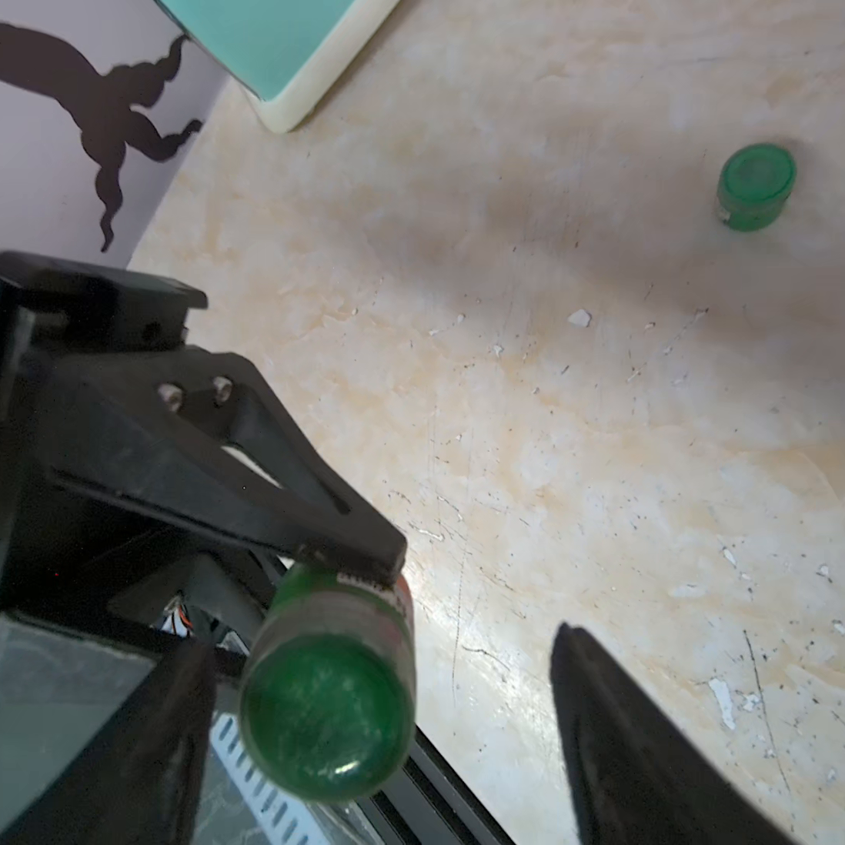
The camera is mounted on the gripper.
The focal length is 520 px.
Width of the lid at column 328, row 708 greater than 4.9 cm?
Answer: no
how far apart the lid at column 328, row 708 and the green jar at column 759, row 176
I need it in cm. Reply in plain English.
Answer: Measured point to point, the lid at column 328, row 708 and the green jar at column 759, row 176 are 31.3 cm apart.
What's the distance from my viewpoint to the lid at column 328, row 708? I need it in cm. Reply in plain English.
Answer: The depth at the lid at column 328, row 708 is 9.2 cm.
